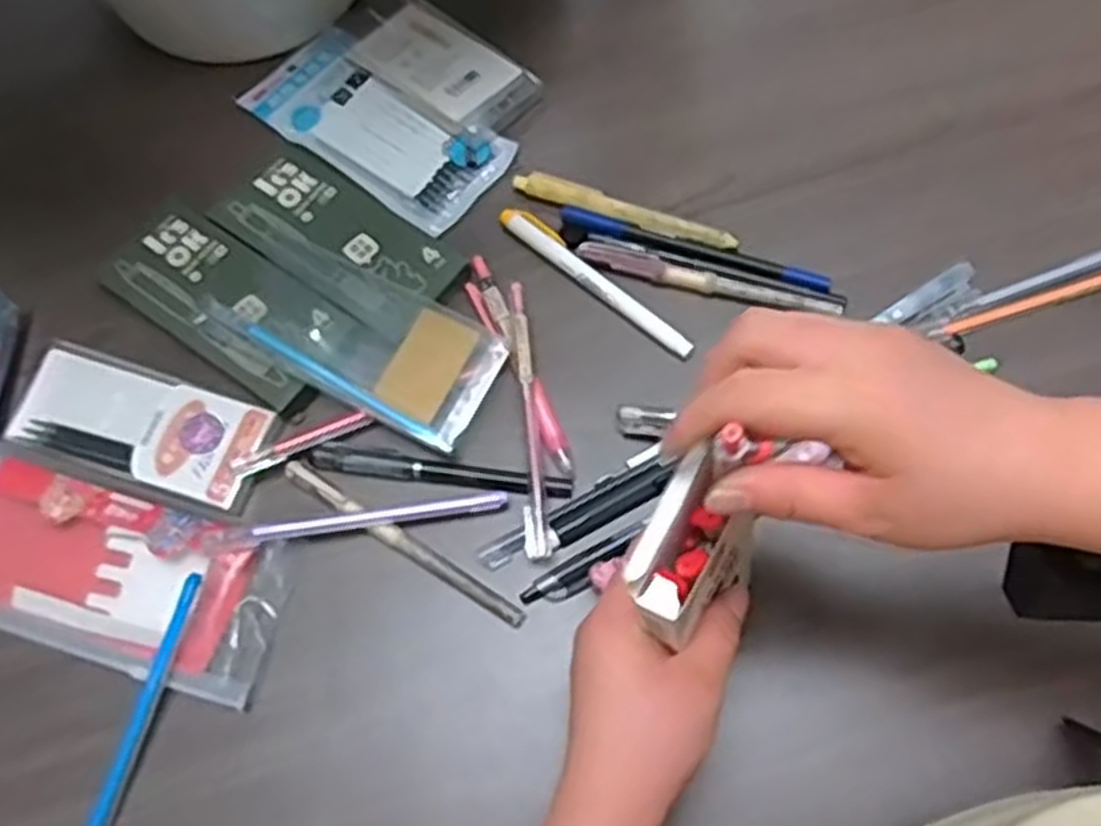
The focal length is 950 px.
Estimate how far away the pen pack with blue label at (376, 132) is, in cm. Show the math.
Edges: (281, 63), (483, 195)
Actual size ~ 14.9 cm
Apparent size = sqrt((483 - 281)**2 + (195 - 63)**2) = 241 px
Depth = focal length * actual size / apparent size = 950 * 14.9 / 241 = 58.7 cm
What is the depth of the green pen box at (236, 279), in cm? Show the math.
Edges: (125, 246), (317, 386)
Actual size ~ 13.4 cm
Apparent size = sqrt((317 - 125)**2 + (386 - 246)**2) = 238 px
Depth = focal length * actual size / apparent size = 950 * 13.4 / 238 = 53.5 cm
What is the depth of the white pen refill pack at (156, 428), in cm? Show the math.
Edges: (20, 402), (252, 482)
Actual size ~ 13.3 cm
Apparent size = sqrt((252 - 20)**2 + (482 - 402)**2) = 245 px
Depth = focal length * actual size / apparent size = 950 * 13.3 / 245 = 51.6 cm
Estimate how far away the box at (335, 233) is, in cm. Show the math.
Edges: (256, 173), (442, 297)
Actual size ~ 12.9 cm
Apparent size = sqrt((442 - 256)**2 + (297 - 173)**2) = 224 px
Depth = focal length * actual size / apparent size = 950 * 12.9 / 224 = 54.7 cm
